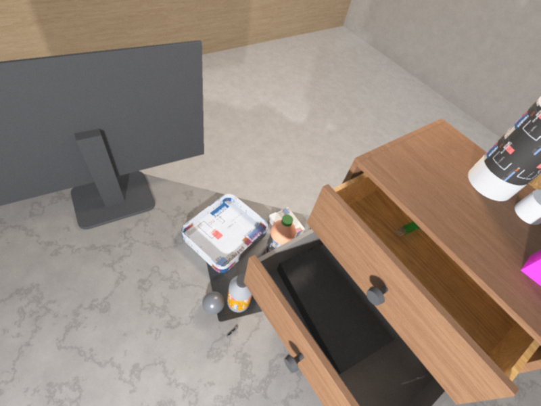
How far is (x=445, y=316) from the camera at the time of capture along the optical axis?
403mm

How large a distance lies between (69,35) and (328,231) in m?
2.574

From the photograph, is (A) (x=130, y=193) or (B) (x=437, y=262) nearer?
(B) (x=437, y=262)

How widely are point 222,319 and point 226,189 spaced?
1298mm

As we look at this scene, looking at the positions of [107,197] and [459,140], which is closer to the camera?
[459,140]

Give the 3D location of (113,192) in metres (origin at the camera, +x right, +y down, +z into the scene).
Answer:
(-0.461, -0.031, 0.934)

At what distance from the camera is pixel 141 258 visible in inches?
35.29

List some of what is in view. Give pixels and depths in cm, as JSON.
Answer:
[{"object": "plug", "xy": [407, 229], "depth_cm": 59.9}, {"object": "bottle", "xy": [239, 294], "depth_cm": 76.3}, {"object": "ball", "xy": [213, 302], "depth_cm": 79.8}, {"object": "monitor", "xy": [99, 125], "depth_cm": 77.9}]

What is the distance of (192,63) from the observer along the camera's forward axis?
0.773 meters

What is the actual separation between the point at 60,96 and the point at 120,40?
84.90 inches

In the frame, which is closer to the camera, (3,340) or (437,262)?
(437,262)

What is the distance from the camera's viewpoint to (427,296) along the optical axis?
41.6 cm

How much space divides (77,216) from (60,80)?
42.0cm

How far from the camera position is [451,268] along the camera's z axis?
0.576 metres

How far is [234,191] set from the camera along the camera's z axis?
6.755 feet

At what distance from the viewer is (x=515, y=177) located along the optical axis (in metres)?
0.484

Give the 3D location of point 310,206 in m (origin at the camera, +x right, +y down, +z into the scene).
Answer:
(0.258, 0.024, 2.079)

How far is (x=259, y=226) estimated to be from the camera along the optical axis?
1.015 m
